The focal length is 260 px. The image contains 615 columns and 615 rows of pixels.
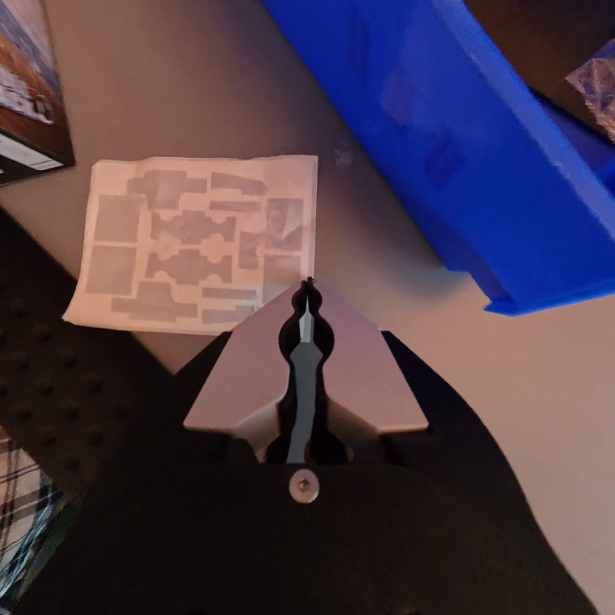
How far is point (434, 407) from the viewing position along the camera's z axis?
6.9 cm

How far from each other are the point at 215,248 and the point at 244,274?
0.03m

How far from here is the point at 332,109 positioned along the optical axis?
0.488ft

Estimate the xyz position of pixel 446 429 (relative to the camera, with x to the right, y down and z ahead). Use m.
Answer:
(0.034, 0.030, 0.063)

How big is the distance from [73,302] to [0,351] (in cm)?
5.2

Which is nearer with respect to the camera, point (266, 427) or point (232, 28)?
point (266, 427)

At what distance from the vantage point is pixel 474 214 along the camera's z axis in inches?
3.20

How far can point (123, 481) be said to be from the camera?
5.3 centimetres

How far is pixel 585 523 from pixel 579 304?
0.393 feet

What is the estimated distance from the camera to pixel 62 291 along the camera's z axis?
0.531 feet

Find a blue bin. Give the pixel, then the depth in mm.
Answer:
(432, 133), 75 mm

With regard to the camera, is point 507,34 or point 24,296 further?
point 24,296

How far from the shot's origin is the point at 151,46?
0.522 feet

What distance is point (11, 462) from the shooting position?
0.25 m

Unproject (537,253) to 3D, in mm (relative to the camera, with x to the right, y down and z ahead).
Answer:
(59, -14, 66)

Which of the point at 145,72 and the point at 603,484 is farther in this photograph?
the point at 145,72

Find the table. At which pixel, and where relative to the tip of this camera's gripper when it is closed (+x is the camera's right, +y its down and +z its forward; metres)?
(512,384), offset (0.114, 0.058, -0.009)

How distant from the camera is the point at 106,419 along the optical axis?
0.501 ft

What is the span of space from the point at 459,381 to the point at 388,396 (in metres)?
0.10
